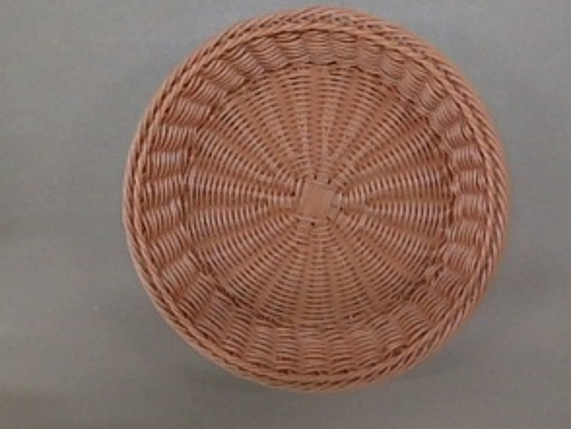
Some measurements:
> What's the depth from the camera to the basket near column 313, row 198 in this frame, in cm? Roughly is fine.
62
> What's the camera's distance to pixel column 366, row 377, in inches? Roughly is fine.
23
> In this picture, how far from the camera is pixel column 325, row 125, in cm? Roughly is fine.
61
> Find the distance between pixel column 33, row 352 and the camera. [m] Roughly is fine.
0.66
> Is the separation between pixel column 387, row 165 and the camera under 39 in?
yep
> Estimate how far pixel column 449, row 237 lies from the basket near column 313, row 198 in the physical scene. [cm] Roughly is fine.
11
